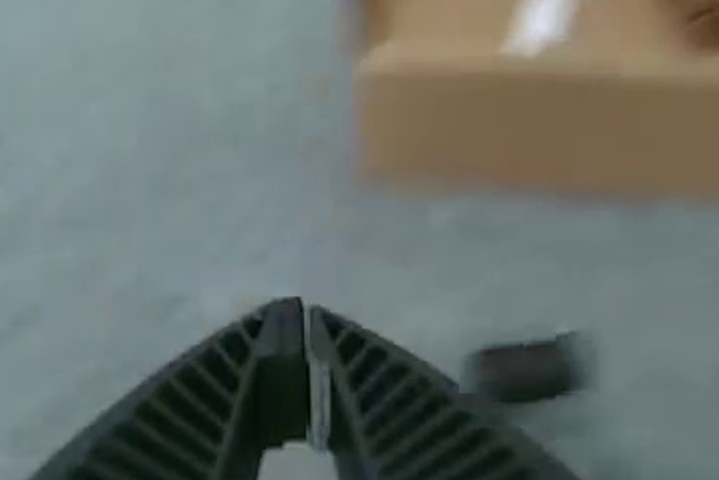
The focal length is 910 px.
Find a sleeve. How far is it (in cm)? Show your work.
Position in the image: (522, 370)
Opposite edges: (521, 342), (531, 401)
Size in pixels = sqrt((531 - 521)**2 + (401 - 342)**2) = 60 px
Physical size ~ 1.8 cm
Depth = focal length * physical size / size in pixels = 910 * 1.8 / 60 = 27.3 cm
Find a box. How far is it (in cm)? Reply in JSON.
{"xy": [605, 117], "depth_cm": 32.6}
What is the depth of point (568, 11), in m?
0.433
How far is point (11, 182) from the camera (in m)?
0.343
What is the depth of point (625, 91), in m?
0.317
